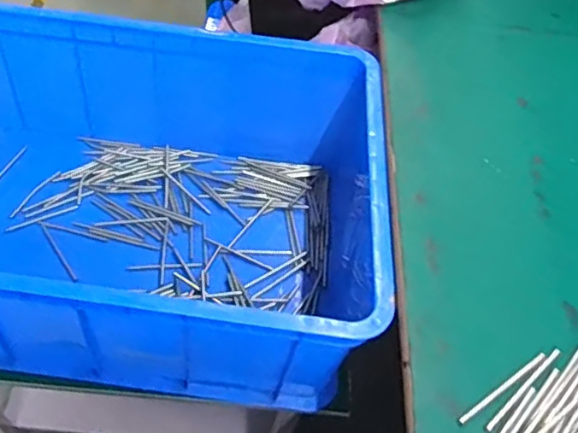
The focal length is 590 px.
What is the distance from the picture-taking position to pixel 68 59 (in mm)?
820

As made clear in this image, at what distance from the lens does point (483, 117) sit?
2.405ft

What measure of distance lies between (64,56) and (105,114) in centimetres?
12.1

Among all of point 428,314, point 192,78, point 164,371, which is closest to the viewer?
point 428,314

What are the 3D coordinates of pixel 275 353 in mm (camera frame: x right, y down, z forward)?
(-16, 143, 636)

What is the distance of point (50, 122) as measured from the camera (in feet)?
3.019

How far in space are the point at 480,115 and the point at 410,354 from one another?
0.334m

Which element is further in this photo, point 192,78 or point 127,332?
point 192,78

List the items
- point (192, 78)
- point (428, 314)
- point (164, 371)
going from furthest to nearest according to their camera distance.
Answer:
1. point (192, 78)
2. point (164, 371)
3. point (428, 314)

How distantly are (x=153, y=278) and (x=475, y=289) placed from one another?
43.7cm

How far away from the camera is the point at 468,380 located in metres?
0.540

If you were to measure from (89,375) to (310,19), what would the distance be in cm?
63.5

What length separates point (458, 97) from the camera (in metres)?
0.747

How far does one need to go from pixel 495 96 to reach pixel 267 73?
0.306m

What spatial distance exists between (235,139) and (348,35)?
0.832 ft

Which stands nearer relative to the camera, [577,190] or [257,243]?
[577,190]

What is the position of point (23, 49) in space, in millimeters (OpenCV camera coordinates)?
(-379, -238, 803)

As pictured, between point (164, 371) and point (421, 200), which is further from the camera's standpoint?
point (164, 371)

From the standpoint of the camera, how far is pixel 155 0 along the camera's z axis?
2.017 metres

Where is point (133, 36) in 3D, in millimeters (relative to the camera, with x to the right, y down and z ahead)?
(-213, -247, 782)

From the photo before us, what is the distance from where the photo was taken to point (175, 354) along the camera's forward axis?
677 mm

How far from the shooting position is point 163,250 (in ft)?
2.780

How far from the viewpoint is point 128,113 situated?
0.909 meters
